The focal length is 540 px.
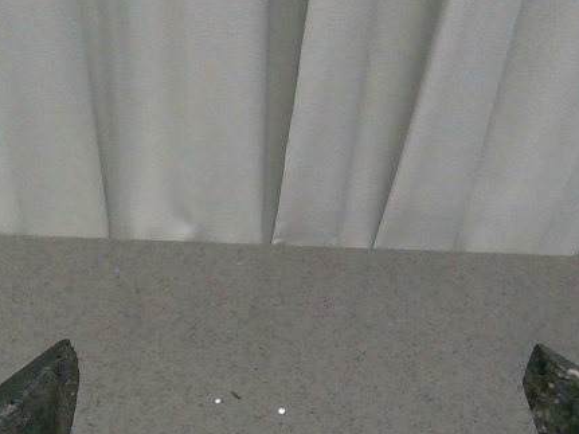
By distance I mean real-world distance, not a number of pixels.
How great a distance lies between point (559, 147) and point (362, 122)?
0.225m

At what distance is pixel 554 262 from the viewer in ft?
2.260

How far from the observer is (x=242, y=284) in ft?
1.896

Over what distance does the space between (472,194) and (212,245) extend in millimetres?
315

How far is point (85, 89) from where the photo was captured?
1.776 ft

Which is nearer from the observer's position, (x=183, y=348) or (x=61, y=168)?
(x=183, y=348)

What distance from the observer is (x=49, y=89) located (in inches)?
21.08

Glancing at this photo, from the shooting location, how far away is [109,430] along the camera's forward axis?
39.1 centimetres

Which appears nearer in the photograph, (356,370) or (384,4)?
(356,370)

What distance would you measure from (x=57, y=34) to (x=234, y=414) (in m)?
0.390

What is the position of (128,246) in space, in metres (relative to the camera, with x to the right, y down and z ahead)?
(-0.190, 0.035, 0.619)

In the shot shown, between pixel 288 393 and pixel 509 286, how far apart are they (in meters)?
0.321

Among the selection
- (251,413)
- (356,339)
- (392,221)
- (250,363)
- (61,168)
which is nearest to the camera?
(251,413)

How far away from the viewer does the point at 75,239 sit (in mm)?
621

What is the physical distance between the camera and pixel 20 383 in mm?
79

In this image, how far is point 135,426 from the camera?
397 mm

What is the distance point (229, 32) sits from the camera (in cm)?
53.0

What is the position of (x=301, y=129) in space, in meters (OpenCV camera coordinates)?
(0.012, -0.091, 0.580)

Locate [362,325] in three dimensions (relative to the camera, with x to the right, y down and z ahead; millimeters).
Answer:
(72, 110, 538)

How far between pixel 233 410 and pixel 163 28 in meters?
0.365

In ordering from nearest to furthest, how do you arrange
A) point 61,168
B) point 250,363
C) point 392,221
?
point 250,363 → point 61,168 → point 392,221

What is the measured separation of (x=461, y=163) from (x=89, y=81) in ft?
1.340

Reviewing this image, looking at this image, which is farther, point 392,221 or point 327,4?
point 392,221
